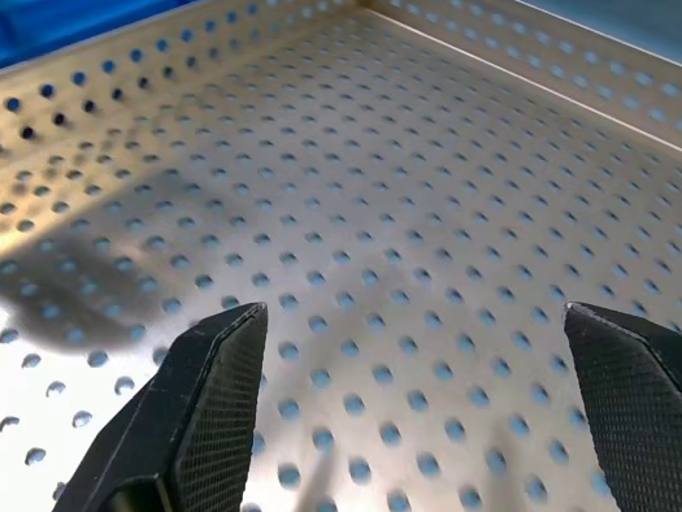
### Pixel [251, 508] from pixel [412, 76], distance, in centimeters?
Roughly 25.4 cm

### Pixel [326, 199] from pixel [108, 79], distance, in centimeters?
Roughly 12.3 cm

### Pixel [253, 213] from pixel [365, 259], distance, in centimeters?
Roughly 5.3 cm

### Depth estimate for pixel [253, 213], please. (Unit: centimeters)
Roughly 22.5 cm

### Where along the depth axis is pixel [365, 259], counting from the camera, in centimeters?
Roughly 21.3 cm

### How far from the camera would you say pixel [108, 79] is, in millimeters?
Roughly 250 mm

